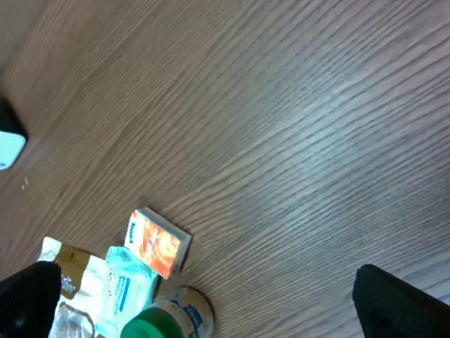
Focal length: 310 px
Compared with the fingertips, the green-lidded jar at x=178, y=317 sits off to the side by 3.1 cm to the left.
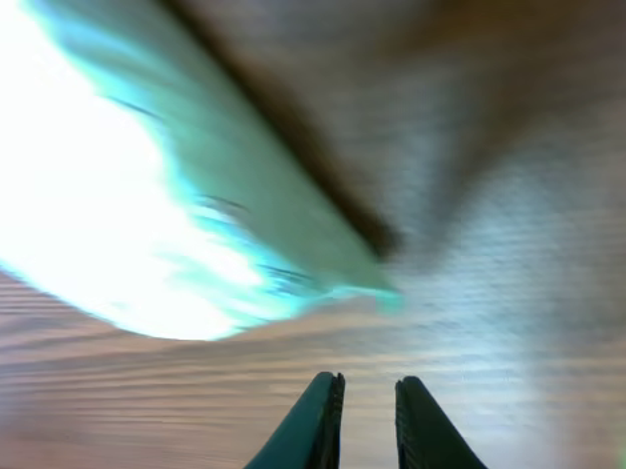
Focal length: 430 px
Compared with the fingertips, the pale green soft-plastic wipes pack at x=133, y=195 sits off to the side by 4.1 cm to the left.
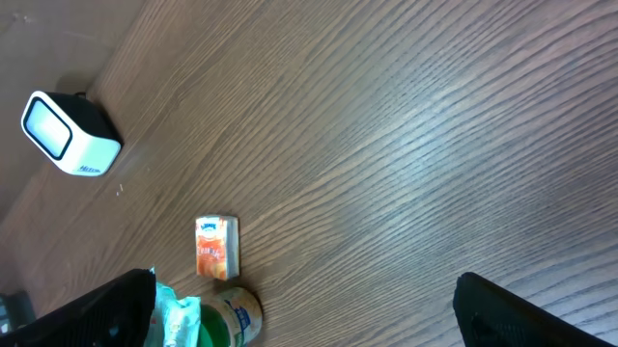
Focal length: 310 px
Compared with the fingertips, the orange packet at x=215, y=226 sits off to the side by 11.2 cm to the left.
